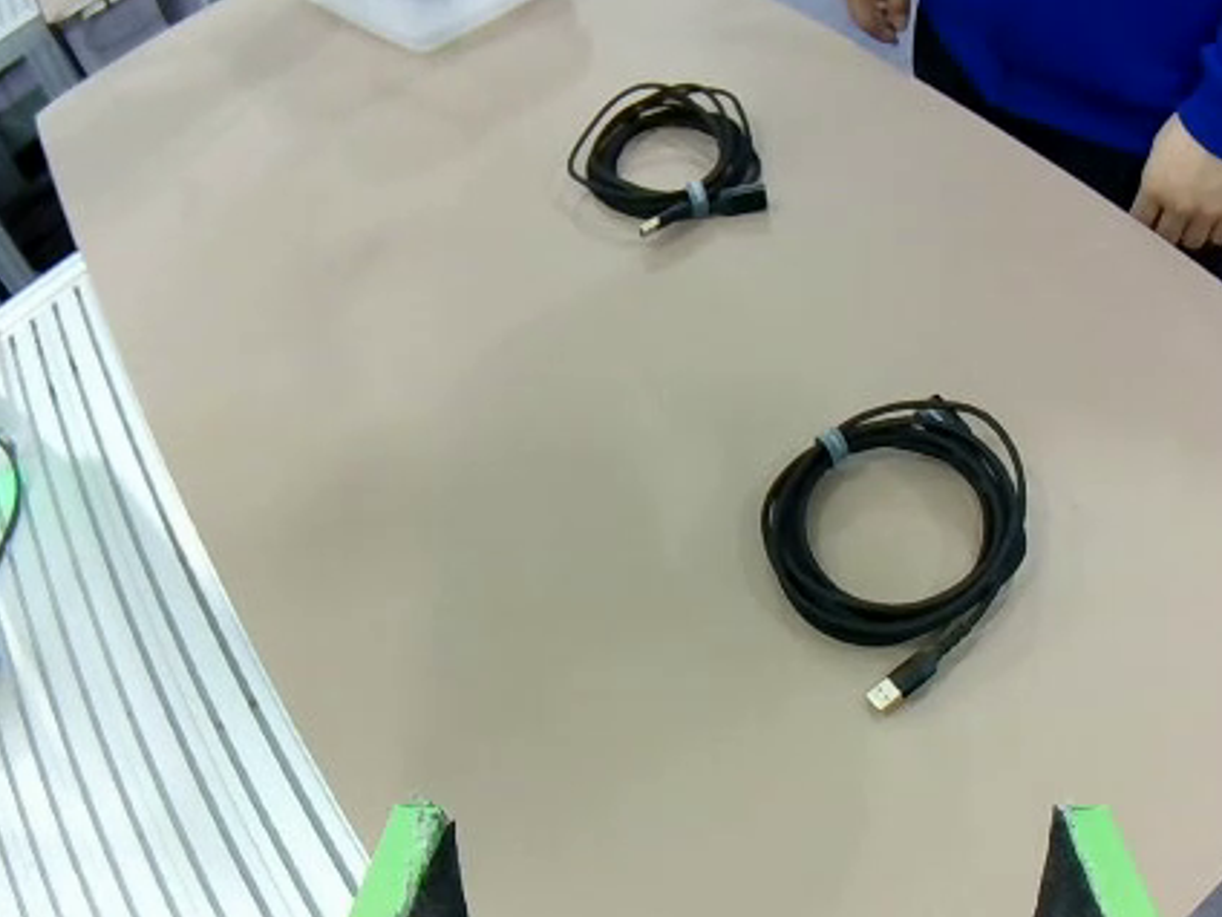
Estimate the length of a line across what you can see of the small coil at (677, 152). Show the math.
Physical size ≈ 12.5 cm
Endpoints: (572, 174), (750, 138)
Size in pixels = √((750 − 572)² + (174 − 138)²) = 182 px
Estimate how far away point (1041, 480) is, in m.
0.537
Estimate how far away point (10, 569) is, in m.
0.752
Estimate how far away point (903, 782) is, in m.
0.461
